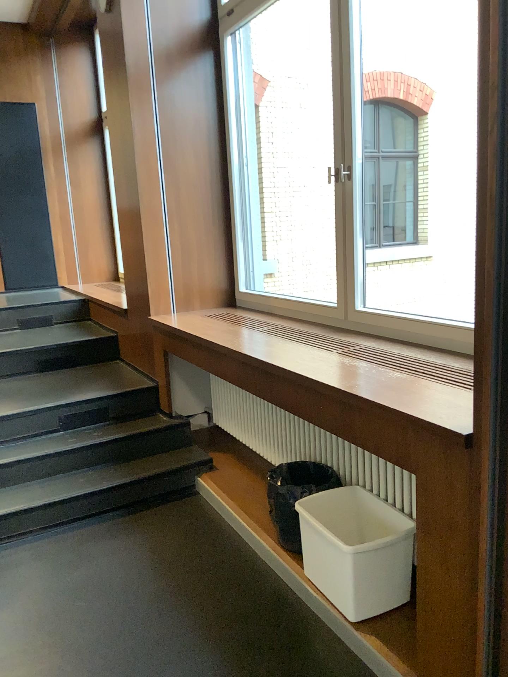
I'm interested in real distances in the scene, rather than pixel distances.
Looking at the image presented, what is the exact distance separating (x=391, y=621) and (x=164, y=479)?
163 centimetres

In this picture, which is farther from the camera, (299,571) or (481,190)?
(299,571)

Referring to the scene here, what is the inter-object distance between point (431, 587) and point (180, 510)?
5.74ft

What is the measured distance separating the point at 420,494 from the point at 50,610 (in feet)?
5.38

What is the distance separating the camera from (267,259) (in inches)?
164

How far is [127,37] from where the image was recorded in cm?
344

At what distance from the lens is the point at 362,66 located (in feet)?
10.4

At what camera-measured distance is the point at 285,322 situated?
10.4 ft

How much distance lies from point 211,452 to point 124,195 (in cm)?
176

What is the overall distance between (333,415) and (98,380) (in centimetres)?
252

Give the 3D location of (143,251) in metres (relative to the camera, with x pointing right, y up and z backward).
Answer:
(-0.73, 0.53, -3.76)

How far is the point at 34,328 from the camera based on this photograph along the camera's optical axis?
479cm

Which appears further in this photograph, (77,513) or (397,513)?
(77,513)

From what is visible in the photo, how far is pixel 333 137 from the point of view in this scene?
267 cm

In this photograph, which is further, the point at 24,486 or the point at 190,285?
the point at 190,285

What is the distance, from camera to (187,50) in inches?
142

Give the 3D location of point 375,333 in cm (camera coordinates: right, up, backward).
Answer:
(57, -1, -263)

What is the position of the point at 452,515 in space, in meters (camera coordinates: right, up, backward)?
(0.53, -0.49, -1.49)

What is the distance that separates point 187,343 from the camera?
3.06 meters

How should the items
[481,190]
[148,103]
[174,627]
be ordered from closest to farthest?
[481,190], [174,627], [148,103]

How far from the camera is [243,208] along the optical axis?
3.89m

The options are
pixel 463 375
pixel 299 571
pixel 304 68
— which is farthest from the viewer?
pixel 304 68

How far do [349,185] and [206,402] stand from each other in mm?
1787
